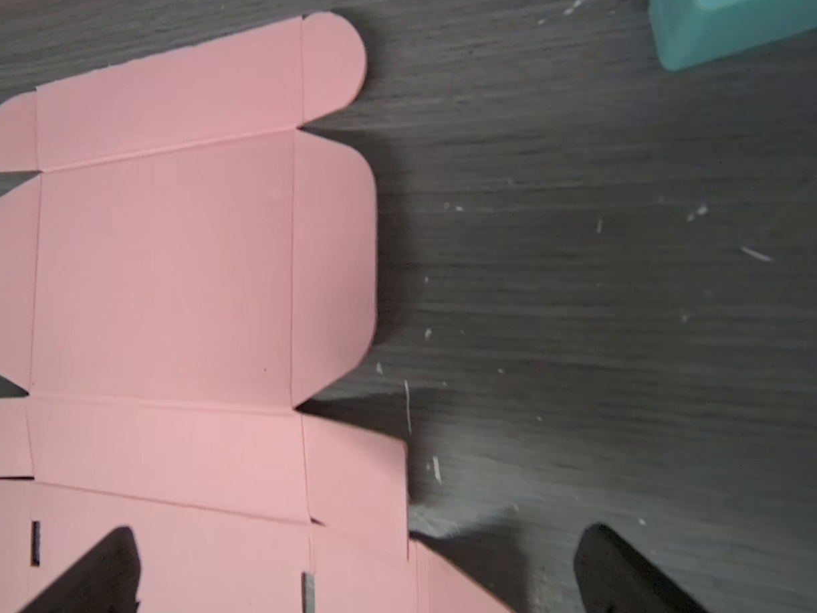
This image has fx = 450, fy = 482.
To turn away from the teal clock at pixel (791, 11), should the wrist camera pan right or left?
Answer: Left.
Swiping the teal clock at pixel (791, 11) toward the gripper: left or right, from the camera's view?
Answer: Left.
